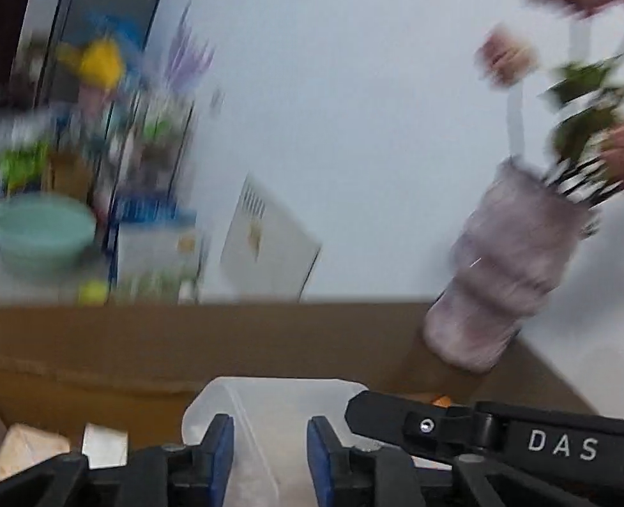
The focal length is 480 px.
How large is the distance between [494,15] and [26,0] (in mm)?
3963

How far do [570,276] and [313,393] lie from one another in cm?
63.0

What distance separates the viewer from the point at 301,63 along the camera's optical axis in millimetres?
1246

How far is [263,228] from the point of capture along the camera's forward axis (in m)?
1.343

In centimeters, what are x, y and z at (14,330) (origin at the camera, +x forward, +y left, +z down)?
(32.7, 23.8, 5.6)

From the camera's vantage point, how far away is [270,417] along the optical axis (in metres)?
0.143

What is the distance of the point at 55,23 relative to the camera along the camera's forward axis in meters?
2.157

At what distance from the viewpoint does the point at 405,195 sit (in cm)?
94.0

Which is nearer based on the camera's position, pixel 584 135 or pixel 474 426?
pixel 474 426

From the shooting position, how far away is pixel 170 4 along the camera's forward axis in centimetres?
217.2

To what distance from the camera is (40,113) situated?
2177 mm

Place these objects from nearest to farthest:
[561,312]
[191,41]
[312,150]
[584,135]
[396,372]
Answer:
[584,135] < [396,372] < [561,312] < [312,150] < [191,41]

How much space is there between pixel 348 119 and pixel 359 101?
52 mm

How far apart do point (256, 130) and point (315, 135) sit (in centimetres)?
30.0

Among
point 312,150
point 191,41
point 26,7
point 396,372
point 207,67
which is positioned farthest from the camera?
point 26,7

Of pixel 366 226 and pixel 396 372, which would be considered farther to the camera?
pixel 366 226

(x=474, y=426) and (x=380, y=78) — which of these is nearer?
(x=474, y=426)

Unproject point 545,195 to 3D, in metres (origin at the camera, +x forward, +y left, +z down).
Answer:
(0.457, -0.244, -0.066)

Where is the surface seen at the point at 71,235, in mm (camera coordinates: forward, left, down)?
(1636, 895, -87)

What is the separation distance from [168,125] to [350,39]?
86.0cm

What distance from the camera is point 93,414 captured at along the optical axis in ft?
0.788

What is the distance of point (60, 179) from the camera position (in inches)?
72.59

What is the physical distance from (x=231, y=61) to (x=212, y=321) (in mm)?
1368
